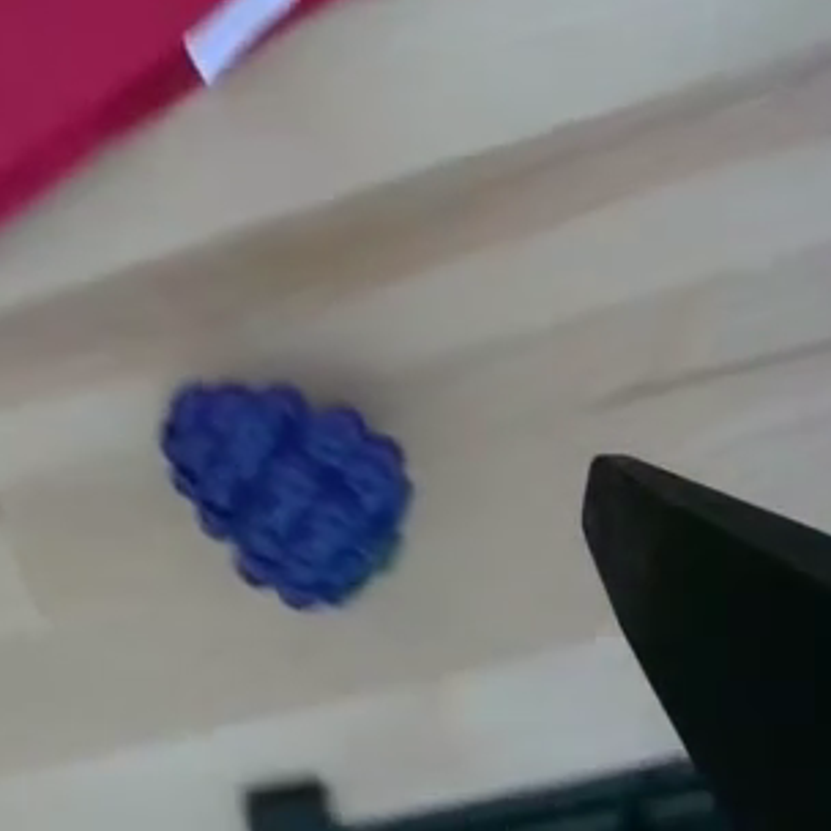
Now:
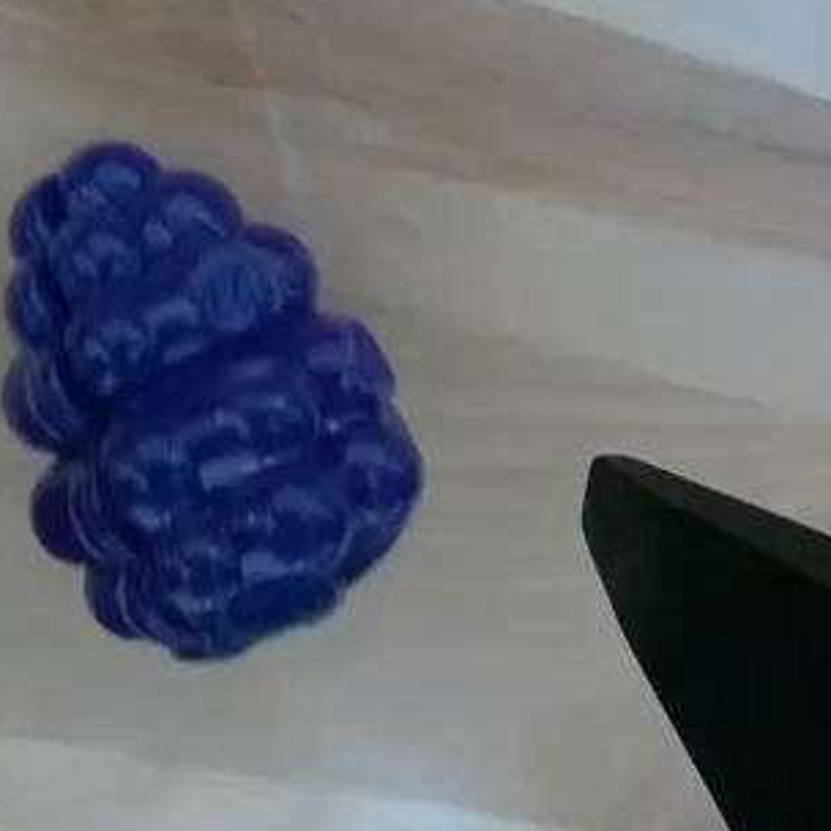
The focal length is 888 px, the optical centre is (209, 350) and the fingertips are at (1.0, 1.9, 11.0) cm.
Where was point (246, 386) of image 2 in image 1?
[282, 473]
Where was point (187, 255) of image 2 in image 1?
[233, 424]
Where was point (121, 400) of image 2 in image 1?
[234, 504]
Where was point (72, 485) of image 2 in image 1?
[236, 551]
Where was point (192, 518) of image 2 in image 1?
[289, 539]
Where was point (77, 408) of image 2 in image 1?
[219, 517]
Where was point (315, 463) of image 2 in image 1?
[332, 488]
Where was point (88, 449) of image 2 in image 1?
[233, 532]
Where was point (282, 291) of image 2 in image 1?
[283, 419]
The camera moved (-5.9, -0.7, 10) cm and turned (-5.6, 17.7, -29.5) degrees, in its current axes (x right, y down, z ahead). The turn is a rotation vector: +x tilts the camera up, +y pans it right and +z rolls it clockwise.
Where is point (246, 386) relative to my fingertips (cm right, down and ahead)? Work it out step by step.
Match in image 1: (282, 473)
Lens distortion: small
With the camera's turn undone = (282, 473) rotated by (5.6, -17.7, 29.5) degrees = (-34, 341)
Parallax in x = -34 - 246 = -280 px
Pixels from centre = -34 - 209 = -243 px
Depth = (focal length · move right - pixels from centre · move ahead) / parallax = (888 · (-5.9) - (-243) · 10) / (-280) = (-5239.2 - (-2430)) / (-280) = -2809.2 / (-280) = 10.0 cm
Right of the camera = (x - centre x) · depth / focal length = (246 - 209) · 10.0 / 888 = 0.4 cm
Down from the camera = (y - centre y) · depth / focal length = (386 - 350) · 10.0 / 888 = 0.4 cm
From the fingertips = (right, down, depth) - fingertips = (0.4, 0.4, 10.0) - (1.0, 1.9, 11.0) = (-0.6, -1.5, -1.0) cm
Would closing now pinch that exact spot? maybe
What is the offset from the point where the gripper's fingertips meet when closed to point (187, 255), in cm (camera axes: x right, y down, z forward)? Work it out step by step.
Match in image 1: (233, 424)
Lens distortion: small
With the camera's turn undone = (233, 424) rotated by (5.6, -17.7, 29.5) degrees = (-55, 272)
Parallax in x = -55 - 187 = -242 px
Pixels from centre = -55 - 209 = -264 px
Depth = (focal length · move right - pixels from centre · move ahead) / parallax = (888 · (-5.9) - (-264) · 10) / (-242) = (-5239.2 - (-2640)) / (-242) = -2599.2 / (-242) = 10.7 cm
Right of the camera = (x - centre x) · depth / focal length = (187 - 209) · 10.7 / 888 = -0.3 cm
Down from the camera = (y - centre y) · depth / focal length = (255 - 350) · 10.7 / 888 = -1.1 cm
From the fingertips = (right, down, depth) - fingertips = (-0.3, -1.1, 10.7) - (1.0, 1.9, 11.0) = (-1.3, -3.0, -0.3) cm
Would closing now pinch that exact spot? no
